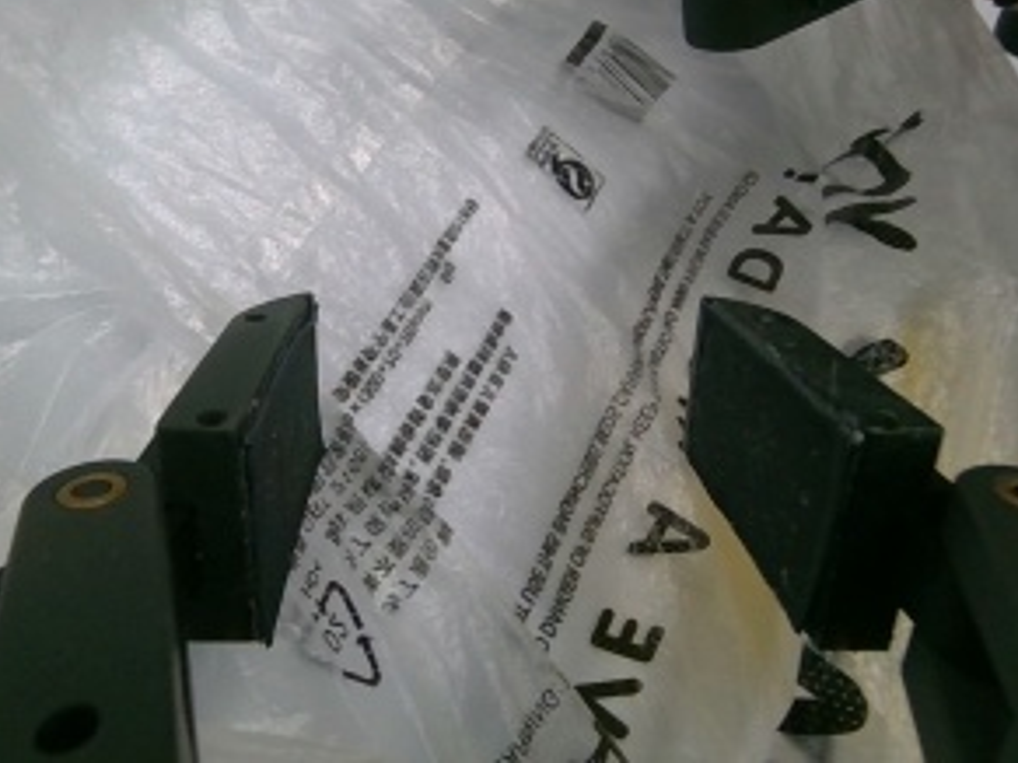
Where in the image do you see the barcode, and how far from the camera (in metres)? (x=620, y=68), 0.21 metres
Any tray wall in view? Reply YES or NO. NO
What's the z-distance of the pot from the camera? I don't see a pot.
